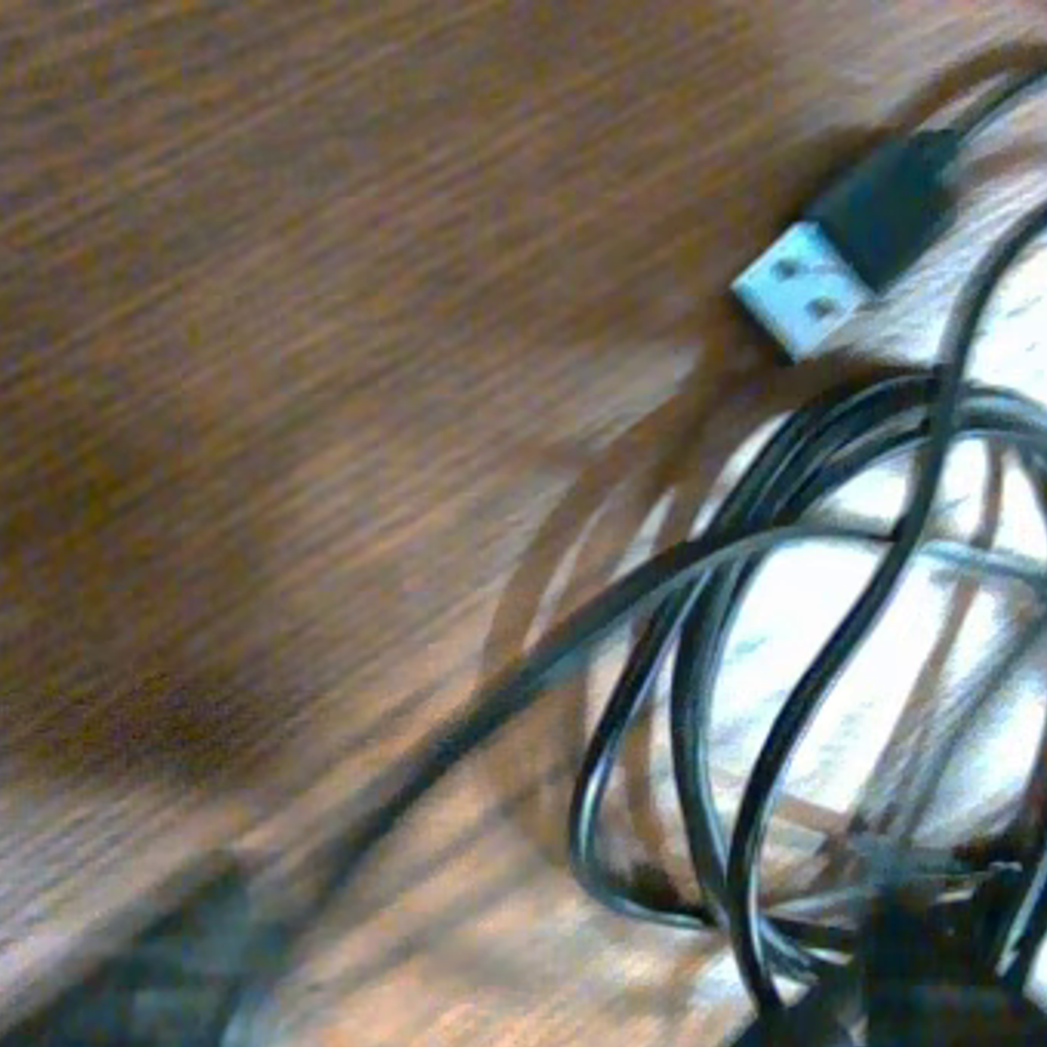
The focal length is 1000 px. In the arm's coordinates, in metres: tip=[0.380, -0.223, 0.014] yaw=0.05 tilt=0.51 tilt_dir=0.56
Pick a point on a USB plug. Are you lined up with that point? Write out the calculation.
USB plug: pixel (845, 250)
Where the gripper would land: (469, 796)
Gap right in the image: about 0.048 m
Gap up in the image: about 0.064 m
Image right, in the arm's axes = (cos(yaw), sin(yaw)) = (cos(0.05), sin(0.05)) = (0.999, 0.050)
Image up, in the arm's axes = (-sin(yaw), cos(yaw)) = (-0.050, 0.999)
Move = gap right * image right + gap up * image up = 0.048 * (0.999, 0.050) + 0.064 * (-0.050, 0.999) = (0.045, 0.066) m
New position = tip + move = (0.380, -0.223) + (0.045, 0.066) = (0.425, -0.157) m
Length of the move = sqrt(0.045^2 + 0.066^2) = 0.080 m
Lined up (within 0.02 m)? 0.080 >= 0.02, so no
